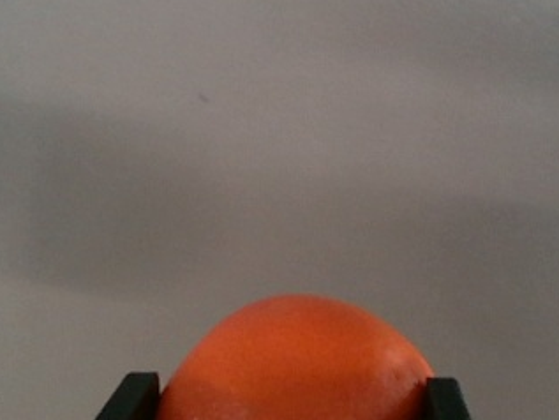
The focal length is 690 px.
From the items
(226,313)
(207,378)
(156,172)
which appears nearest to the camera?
(207,378)

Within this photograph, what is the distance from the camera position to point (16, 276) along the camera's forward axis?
32.5 centimetres

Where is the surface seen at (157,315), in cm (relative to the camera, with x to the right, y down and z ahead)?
(-5.7, 4.9, 33.2)

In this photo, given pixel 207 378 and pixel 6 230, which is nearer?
pixel 207 378

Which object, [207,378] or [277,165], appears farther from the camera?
[277,165]

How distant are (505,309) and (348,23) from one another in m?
0.16

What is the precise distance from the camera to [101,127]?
29.3 cm

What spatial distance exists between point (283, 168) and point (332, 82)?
4.4 centimetres

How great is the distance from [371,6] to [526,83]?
2.92 inches

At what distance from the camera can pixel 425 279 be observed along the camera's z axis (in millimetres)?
320

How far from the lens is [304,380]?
14.0 centimetres

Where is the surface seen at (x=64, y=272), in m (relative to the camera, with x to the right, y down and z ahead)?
(-0.098, 0.028, 0.323)

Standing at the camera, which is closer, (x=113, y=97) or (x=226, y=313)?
(x=113, y=97)

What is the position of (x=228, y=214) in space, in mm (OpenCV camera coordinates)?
(-22, 2, 308)

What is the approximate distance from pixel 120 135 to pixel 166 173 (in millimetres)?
25

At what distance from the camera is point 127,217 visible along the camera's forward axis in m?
0.31

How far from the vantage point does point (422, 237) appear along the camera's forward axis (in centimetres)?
31.1

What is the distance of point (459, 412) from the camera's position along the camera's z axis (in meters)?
0.14

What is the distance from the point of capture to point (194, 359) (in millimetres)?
154

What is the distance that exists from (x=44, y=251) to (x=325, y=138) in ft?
0.45

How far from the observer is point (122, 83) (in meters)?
0.28

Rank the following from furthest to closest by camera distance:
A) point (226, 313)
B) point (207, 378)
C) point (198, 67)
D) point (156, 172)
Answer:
point (226, 313) > point (156, 172) > point (198, 67) > point (207, 378)

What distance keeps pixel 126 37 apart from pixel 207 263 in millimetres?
107
